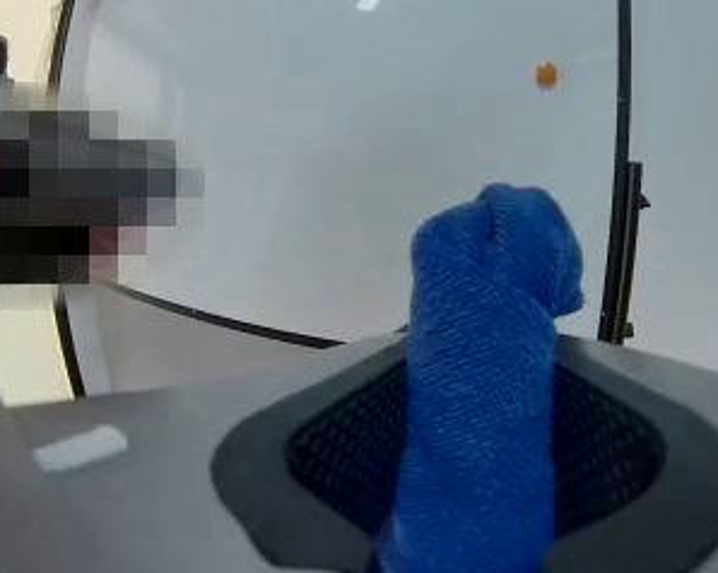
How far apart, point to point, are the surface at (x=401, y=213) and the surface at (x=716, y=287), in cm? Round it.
roughly 67 centimetres
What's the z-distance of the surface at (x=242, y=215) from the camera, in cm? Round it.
roughly 65 centimetres
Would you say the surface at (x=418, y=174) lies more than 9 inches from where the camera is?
yep
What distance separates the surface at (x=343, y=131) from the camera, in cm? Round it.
roughly 54 centimetres
